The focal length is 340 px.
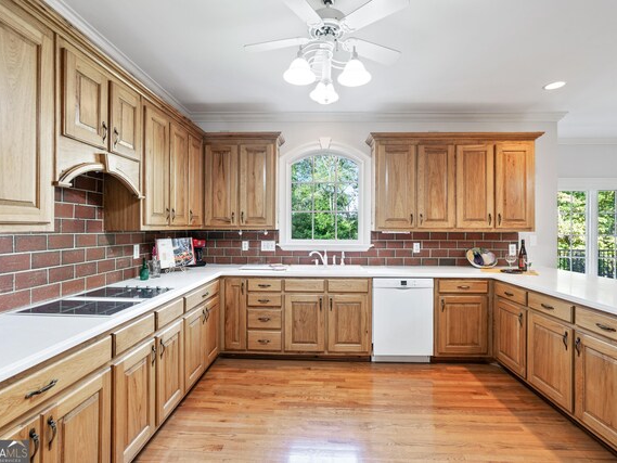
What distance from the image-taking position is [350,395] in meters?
2.70

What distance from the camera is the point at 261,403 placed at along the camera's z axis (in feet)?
8.40

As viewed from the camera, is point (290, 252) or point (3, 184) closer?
point (3, 184)

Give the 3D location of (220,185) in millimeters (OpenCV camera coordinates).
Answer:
(-945, -489, 3640)

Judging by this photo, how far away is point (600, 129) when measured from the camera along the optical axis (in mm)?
4559

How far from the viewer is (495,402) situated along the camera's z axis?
2.60 meters

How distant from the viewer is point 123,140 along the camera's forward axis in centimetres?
218

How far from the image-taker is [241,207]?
3633mm

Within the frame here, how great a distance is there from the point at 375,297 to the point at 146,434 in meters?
2.16

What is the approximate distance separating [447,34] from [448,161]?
1486mm

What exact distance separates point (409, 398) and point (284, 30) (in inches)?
112

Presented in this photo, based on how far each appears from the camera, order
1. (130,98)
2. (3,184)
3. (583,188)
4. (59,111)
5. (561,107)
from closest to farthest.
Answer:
(3,184) < (59,111) < (130,98) < (561,107) < (583,188)

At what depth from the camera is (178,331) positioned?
2.37m

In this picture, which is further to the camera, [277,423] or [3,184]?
[277,423]

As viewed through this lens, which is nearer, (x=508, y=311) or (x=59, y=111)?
(x=59, y=111)

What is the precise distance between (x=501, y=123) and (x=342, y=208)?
206 centimetres

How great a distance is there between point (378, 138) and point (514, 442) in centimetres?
278

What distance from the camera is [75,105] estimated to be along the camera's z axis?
1.73 meters

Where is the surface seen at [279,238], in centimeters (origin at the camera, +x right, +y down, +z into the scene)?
(-34, 8, 397)

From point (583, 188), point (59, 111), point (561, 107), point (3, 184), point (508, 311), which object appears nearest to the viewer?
point (3, 184)

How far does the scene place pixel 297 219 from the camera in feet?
13.4

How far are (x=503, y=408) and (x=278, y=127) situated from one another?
3426 mm

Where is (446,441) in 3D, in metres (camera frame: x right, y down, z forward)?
(0.86, 1.31, 2.12)
